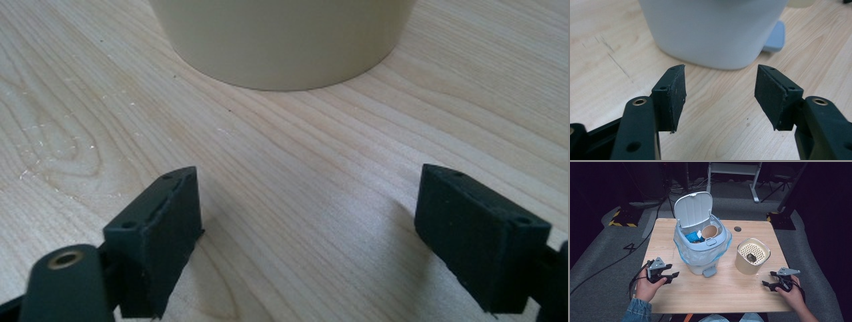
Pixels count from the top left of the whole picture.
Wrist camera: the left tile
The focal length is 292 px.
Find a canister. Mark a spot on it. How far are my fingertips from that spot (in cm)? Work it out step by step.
Where the fingertips would meet: pixel (306, 183), depth ≈ 11.2 cm
Canister: pixel (281, 41), depth ≈ 10.9 cm
Ahead = object depth − fingertip depth = 10.9 − 11.2 = -0.3 cm
Right of the fingertips ≈ -0.9 cm
Down from the fingertips ≈ -5.4 cm
Distance = √(ahead² + right² + down²) = √((-0.3)² + (-0.9)² + (-5.4)²) = 5.5 cm
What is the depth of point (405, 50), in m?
0.147
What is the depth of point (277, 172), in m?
0.114
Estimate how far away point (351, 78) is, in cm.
13.7
